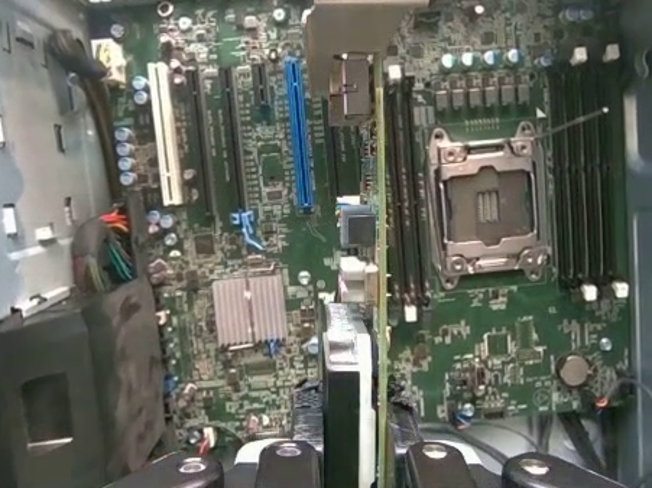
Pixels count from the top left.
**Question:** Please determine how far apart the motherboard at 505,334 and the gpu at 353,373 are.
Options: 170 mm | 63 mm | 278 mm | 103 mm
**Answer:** 278 mm

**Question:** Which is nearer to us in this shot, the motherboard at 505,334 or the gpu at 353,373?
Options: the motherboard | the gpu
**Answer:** the gpu

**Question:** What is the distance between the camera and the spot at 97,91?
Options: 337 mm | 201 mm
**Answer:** 337 mm

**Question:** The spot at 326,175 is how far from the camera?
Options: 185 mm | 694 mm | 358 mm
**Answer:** 358 mm

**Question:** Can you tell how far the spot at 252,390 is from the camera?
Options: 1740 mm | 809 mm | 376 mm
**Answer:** 376 mm

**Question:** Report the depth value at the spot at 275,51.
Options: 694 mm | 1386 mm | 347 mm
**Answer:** 347 mm

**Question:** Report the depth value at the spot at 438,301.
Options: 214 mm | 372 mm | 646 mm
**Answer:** 372 mm

